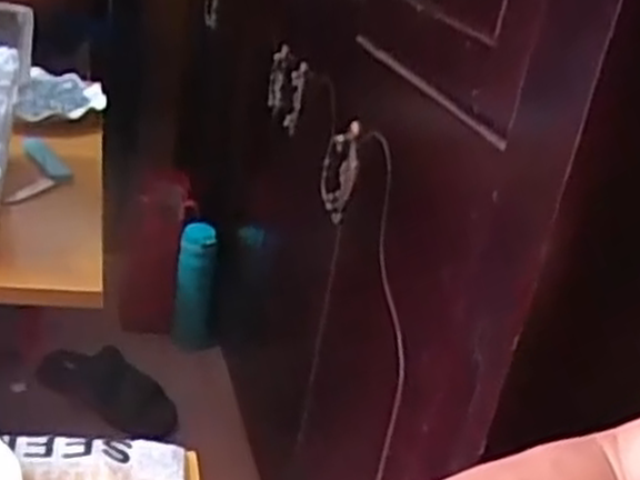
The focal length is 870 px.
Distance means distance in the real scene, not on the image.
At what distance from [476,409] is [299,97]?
690mm

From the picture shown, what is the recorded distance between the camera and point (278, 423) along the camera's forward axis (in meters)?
1.198

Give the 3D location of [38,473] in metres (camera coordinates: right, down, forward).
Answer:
(-0.146, 0.121, 0.430)

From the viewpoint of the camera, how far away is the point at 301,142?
1155mm

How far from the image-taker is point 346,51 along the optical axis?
105.8 centimetres

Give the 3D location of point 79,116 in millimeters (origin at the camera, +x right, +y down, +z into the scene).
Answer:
(-269, -138, 951)

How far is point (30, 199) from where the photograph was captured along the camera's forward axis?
761mm

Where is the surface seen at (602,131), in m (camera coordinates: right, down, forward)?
(0.134, -0.051, 0.448)

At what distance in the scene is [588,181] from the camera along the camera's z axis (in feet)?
1.499

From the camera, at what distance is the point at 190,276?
4.783 ft

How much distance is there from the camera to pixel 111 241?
1667 millimetres

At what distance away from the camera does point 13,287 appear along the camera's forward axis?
2.034 ft

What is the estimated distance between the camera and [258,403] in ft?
3.942
